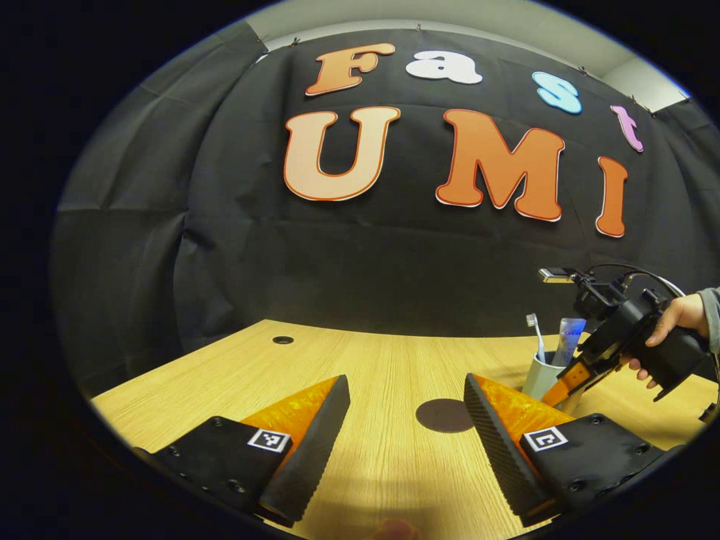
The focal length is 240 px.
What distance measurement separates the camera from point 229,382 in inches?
14.38

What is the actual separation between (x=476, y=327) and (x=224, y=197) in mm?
851

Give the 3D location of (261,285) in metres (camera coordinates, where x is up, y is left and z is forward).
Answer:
(-0.050, 0.306, 0.695)

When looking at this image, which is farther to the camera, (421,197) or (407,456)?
(421,197)

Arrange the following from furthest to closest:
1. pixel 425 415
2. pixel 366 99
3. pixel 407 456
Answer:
pixel 366 99, pixel 425 415, pixel 407 456

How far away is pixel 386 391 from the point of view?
0.388 meters

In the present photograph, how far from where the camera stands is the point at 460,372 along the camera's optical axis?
45.1cm

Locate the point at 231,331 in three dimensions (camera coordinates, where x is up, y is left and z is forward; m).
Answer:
(-0.218, 0.428, 0.680)

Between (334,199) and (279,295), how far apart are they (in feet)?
1.167

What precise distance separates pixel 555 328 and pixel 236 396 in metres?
0.919

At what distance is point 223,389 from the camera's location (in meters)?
0.335

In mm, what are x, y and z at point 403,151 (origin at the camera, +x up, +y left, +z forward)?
(347, -96, 540)

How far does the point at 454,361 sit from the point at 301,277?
1.564 feet

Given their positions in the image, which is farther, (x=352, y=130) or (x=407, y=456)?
(x=352, y=130)

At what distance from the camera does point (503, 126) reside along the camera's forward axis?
46.7 cm

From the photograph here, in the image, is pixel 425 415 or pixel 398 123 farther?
pixel 398 123

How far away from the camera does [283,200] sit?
2.040 feet

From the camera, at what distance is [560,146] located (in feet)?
1.431

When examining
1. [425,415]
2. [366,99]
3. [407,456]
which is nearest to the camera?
[407,456]

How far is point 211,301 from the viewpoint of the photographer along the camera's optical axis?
624 mm

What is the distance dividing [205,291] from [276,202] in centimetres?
35.8

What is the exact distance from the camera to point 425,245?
1.955ft

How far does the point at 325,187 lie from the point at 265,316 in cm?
47.9
